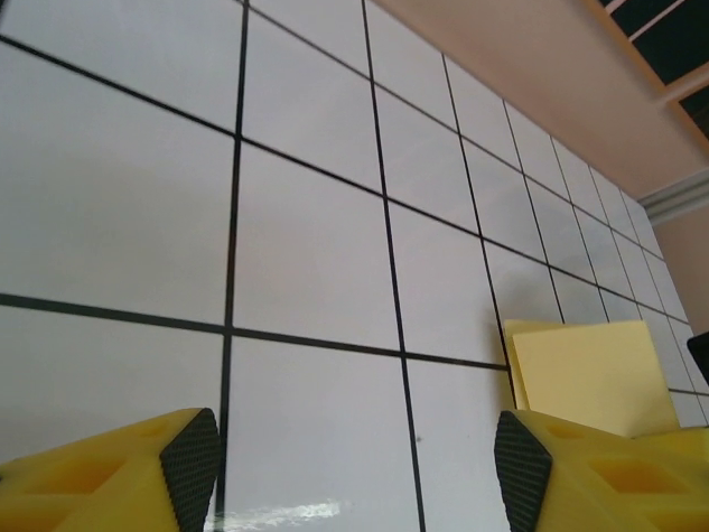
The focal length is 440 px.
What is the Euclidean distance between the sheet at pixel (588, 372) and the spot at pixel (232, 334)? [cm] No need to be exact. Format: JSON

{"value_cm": 21}

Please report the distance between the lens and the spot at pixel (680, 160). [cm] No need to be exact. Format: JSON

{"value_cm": 67}

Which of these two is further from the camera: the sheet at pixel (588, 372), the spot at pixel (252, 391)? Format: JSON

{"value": "sheet at pixel (588, 372)"}

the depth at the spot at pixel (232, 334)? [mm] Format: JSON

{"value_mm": 179}

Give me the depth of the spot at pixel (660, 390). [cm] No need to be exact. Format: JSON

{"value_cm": 26}

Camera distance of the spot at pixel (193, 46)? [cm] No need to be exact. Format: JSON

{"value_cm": 22}

